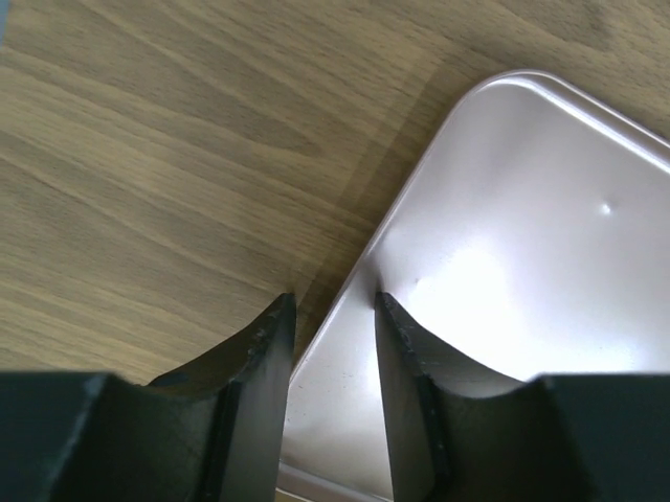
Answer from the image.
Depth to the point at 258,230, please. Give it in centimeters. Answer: Its depth is about 14.1 centimeters.
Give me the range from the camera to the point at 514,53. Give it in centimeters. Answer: It's 12.0 centimeters away.
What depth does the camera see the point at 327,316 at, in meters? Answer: Its depth is about 0.153 meters.
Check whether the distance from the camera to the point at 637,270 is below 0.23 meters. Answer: yes
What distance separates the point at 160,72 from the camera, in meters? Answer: About 0.123 meters.
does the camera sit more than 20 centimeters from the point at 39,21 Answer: no
